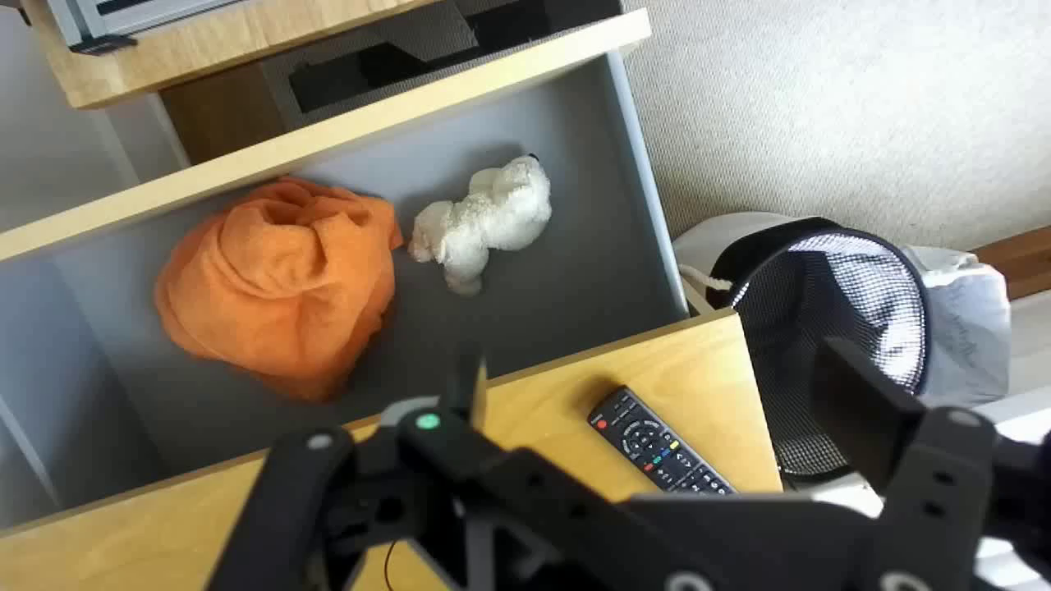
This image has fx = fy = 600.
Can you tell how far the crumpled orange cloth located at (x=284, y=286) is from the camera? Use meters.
Looks like 0.644 m.
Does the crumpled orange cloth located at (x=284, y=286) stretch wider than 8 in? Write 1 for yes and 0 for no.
1
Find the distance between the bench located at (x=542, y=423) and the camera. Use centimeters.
It's 57.2 cm away.
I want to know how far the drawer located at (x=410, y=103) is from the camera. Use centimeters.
Around 55.0 cm.
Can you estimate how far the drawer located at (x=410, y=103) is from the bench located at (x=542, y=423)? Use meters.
~0.321 m
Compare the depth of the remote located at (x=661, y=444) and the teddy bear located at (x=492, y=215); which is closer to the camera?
The remote, I think.
